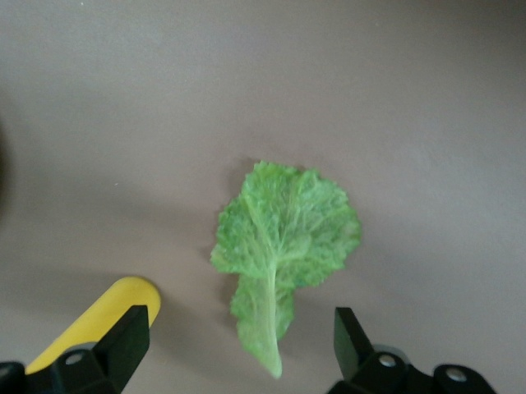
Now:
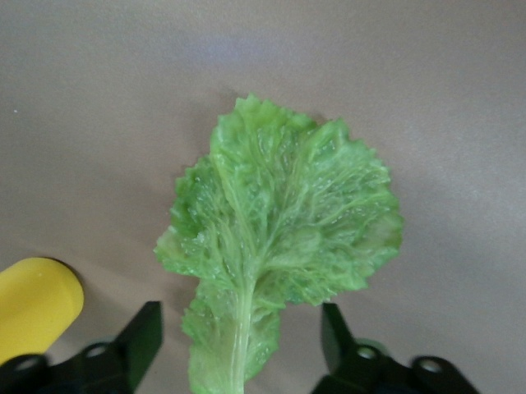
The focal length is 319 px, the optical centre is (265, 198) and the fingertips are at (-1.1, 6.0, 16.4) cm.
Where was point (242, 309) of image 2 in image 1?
[269, 290]
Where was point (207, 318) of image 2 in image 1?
[247, 300]
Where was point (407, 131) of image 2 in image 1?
[353, 169]
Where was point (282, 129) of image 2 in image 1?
[280, 176]
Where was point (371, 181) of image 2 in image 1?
[336, 201]
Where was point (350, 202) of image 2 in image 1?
[326, 215]
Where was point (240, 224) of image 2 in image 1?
[262, 236]
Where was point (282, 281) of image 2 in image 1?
[291, 271]
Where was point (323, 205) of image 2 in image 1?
[310, 219]
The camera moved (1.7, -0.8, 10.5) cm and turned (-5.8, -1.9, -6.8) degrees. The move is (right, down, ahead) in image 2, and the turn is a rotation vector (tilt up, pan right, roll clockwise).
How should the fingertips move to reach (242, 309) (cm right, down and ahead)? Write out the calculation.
In image 1: (269, 290)
Lens distortion: small
Corrected for the turn = (269, 290) rotated by (5.8, 1.9, 6.8) degrees = (271, 256)
Parallax in y = 256 - 309 = -53 px
Pixels from centre = 256 - 198 = 58 px
Depth = (focal length × move down - pixels from centre × move ahead) / parallax = (319 × (-0.8) - 58 × 10.5) / (-53) = (-255.2 - 609) / (-53) = -864.2 / (-53) = 16.3 cm
Right of the camera = (x - centre x) × depth / focal length = (242 - 265) × 16.3 / 319 = -1.2 cm
Down from the camera = (y - centre y) × depth / focal length = (309 - 198) × 16.3 / 319 = 5.7 cm
Offset = (right, down, depth) - fingertips = (-1.2, 5.7, 16.3) - (-1.1, 6.0, 16.4) = (-0.1, -0.3, -0.1) cm
Between the fingers? yes
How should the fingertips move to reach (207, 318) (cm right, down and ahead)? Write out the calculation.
In image 1: (247, 300)
Lens distortion: small
Corrected for the turn = (247, 300) rotated by (5.8, 1.9, 6.8) degrees = (248, 263)
Parallax in y = 263 - 318 = -55 px
Pixels from centre = 263 - 198 = 65 px
Depth = (focal length × move down - pixels from centre × move ahead) / parallax = (319 × (-0.8) - 65 × 10.5) / (-55) = (-255.2 - 682.5) / (-55) = -937.7 / (-55) = 17.0 cm
Right of the camera = (x - centre x) × depth / focal length = (207 - 265) × 17.0 / 319 = -3.1 cm
Down from the camera = (y - centre y) × depth / focal length = (318 - 198) × 17.0 / 319 = 6.4 cm
Offset = (right, down, depth) - fingertips = (-3.1, 6.4, 17.0) - (-1.1, 6.0, 16.4) = (-2.0, 0.4, 0.6) cm
Between the fingers? maybe
